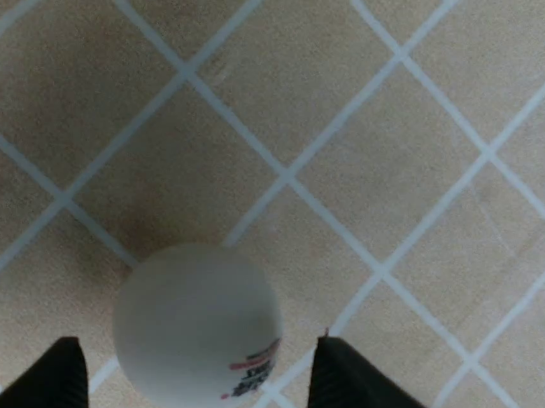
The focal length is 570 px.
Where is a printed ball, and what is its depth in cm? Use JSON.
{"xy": [196, 313], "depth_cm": 11.9}
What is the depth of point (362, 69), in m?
0.16
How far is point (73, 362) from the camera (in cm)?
10.2
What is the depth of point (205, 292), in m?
0.12
